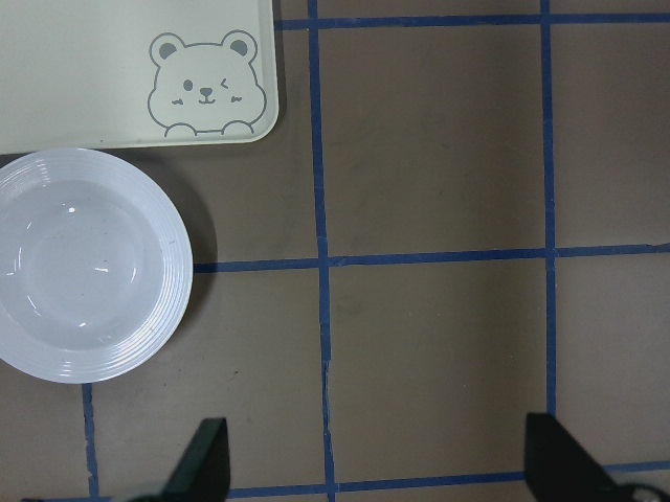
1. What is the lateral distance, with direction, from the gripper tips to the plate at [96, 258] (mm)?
Left: 252 mm
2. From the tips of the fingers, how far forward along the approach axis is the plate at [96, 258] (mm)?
327 mm
